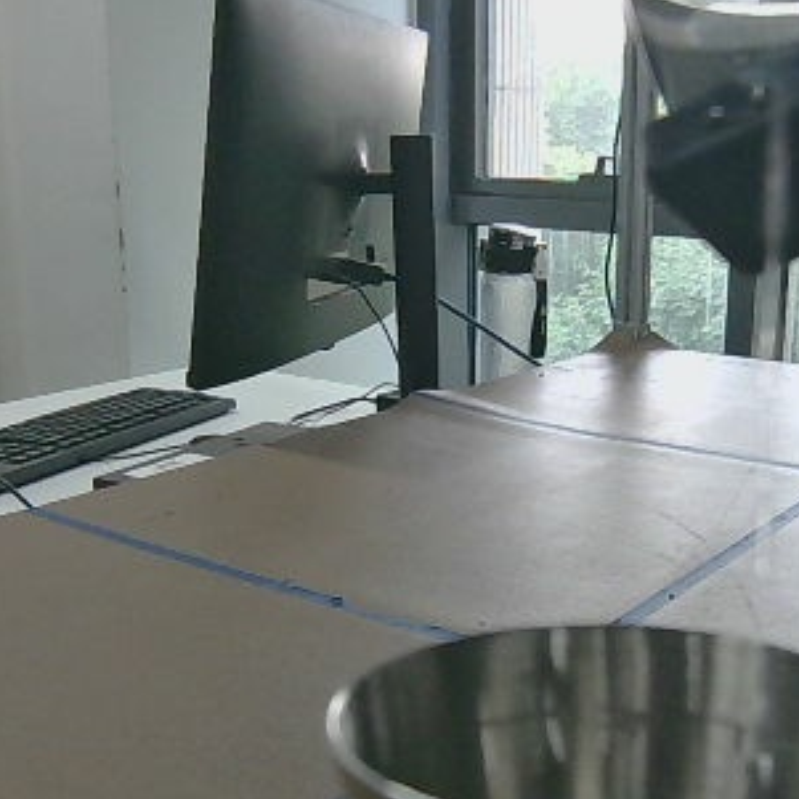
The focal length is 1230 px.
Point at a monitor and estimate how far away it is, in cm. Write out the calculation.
Pixel: (314, 78)
Edges: (311, 351), (334, 7)
Span in pixels = √((334 − 311)² + (351 − 7)²) = 345 px
True span ≈ 30.7 cm
Depth = focal length × true span ÷ span in pixels = 1230 × 30.7 ÷ 345 = 109.5 cm
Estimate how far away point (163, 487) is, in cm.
83.9
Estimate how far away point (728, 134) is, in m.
0.122
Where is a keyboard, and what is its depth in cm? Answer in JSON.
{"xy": [43, 447], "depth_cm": 127.4}
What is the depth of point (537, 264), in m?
1.348
